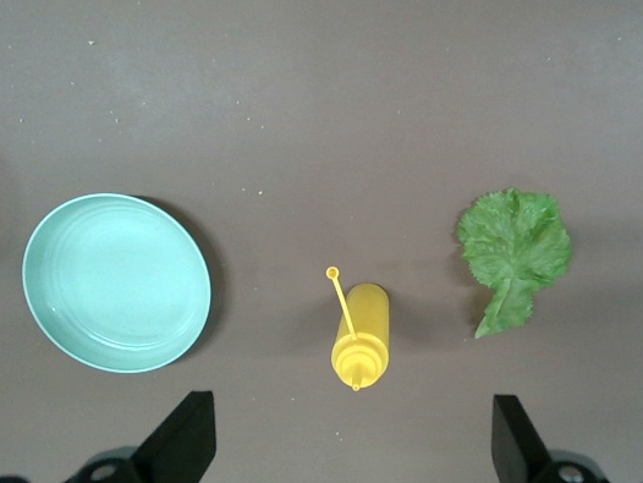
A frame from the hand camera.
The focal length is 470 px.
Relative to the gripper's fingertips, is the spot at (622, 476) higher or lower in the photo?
The spot at (622, 476) is lower in the photo.
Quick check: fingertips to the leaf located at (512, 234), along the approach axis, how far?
It's 34 centimeters.
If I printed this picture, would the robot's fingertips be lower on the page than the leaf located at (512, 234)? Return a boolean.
True.
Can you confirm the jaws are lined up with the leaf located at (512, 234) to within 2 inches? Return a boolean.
False
